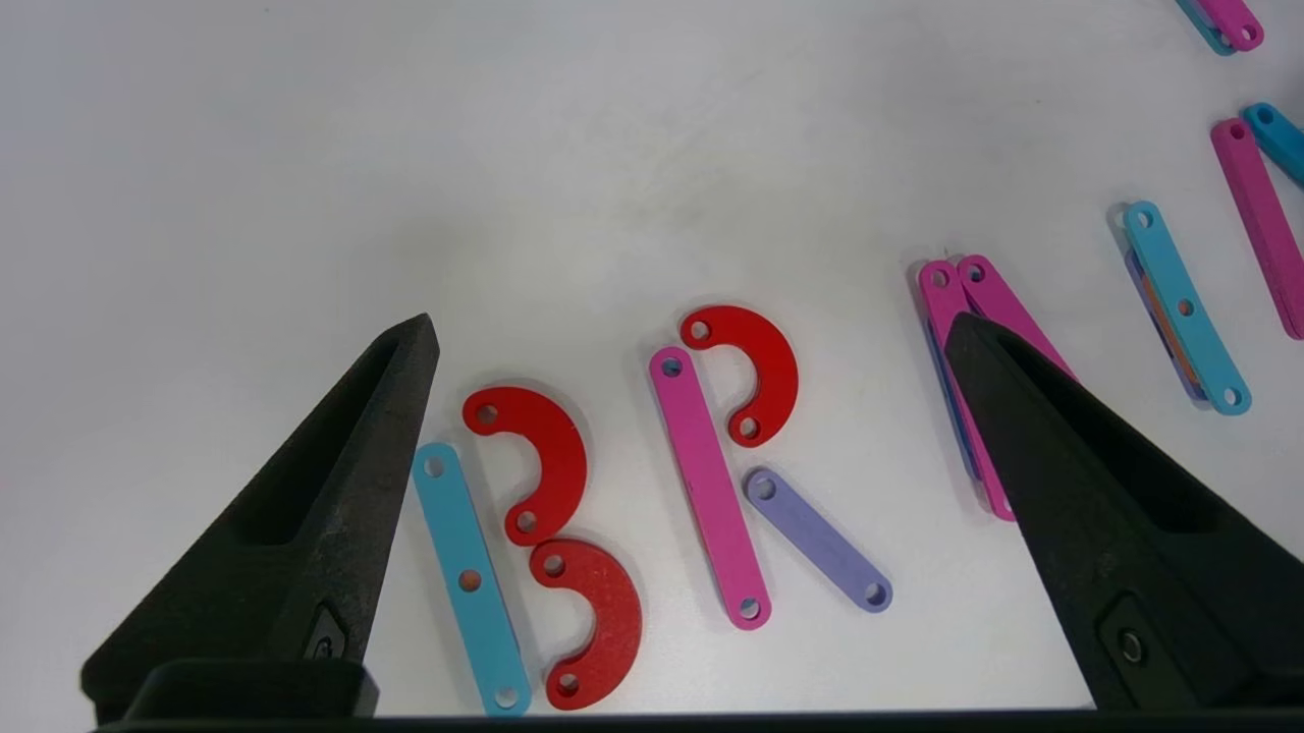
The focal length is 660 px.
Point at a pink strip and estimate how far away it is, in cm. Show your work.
Location: (704, 471)
Edges: (663, 348), (755, 627)
Apparent span = √((755 − 663)² + (627 − 348)²) = 294 px
Actual span ≈ 13.2 cm
Depth = focal length × actual span / apparent span = 660 × 13.2 / 294 = 29.6 cm
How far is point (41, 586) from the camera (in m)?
0.267
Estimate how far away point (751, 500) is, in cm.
30.3
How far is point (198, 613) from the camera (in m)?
0.066
